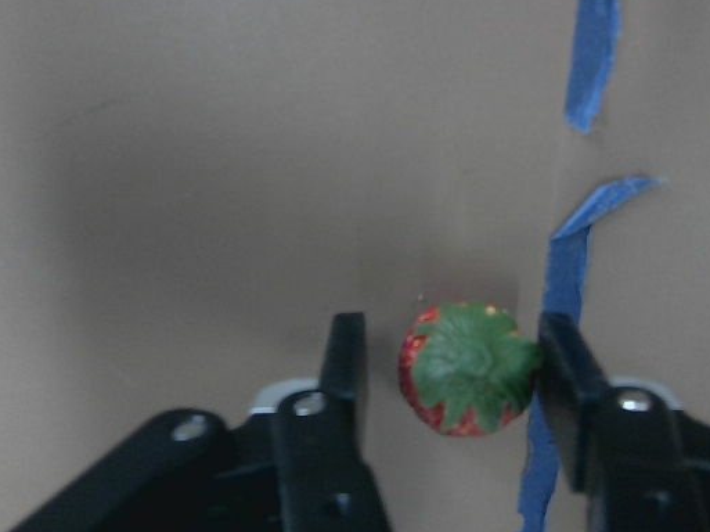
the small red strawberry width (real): 3 cm
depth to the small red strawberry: 14 cm
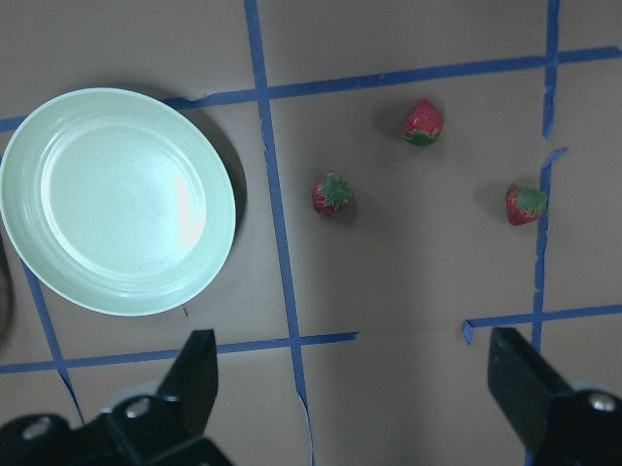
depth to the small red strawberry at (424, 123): 35 cm
